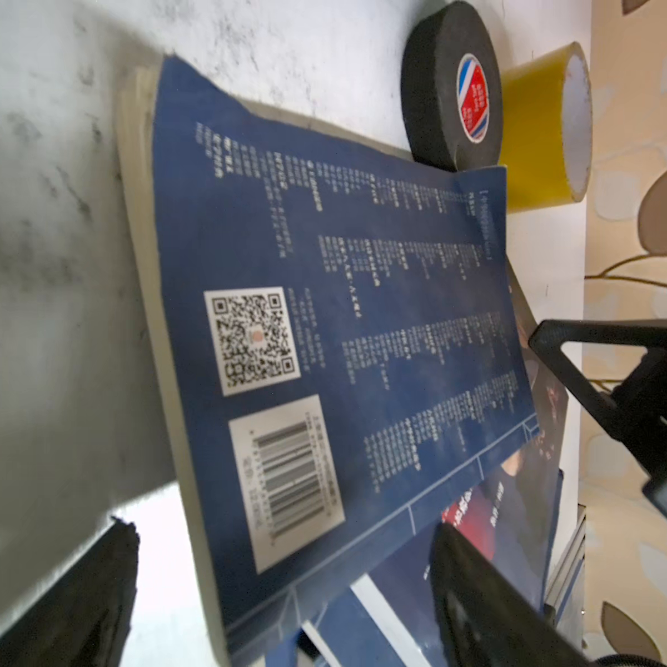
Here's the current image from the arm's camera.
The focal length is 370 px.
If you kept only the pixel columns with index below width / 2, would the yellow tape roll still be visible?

no

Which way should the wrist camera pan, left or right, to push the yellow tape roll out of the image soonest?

left

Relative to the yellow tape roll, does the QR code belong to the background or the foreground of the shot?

the foreground

